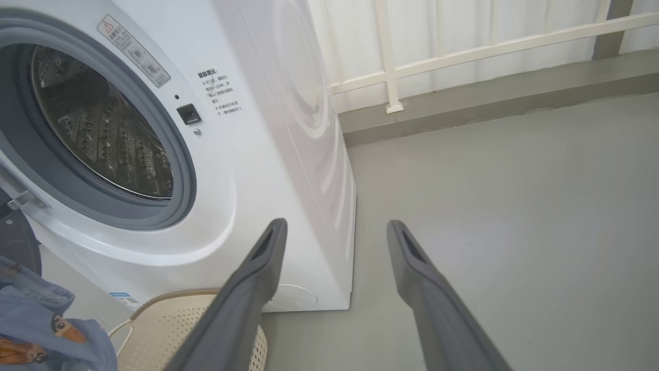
Q1. Camera distance of the white railing at pixel (x=391, y=67)? Report lengths in meters.
A1. 1.003

Q2. Camera distance of the surface at (x=289, y=50)? Report lengths in meters.
A2. 0.373

Q3. Camera distance of the surface at (x=579, y=275)? Report lengths in meters.
A3. 0.443

Q4. Camera distance of the surface at (x=371, y=77)? Report lengths in meters.
A4. 1.034

Q5. Camera distance of the surface at (x=302, y=339)? Report lengths in meters.
A5. 0.504

Q6. Camera distance of the surface at (x=534, y=32)? Report lengths in meters.
A6. 0.895

Q7. i need the depth for the surface at (x=586, y=270)
Report lengths in meters.
A7. 0.444

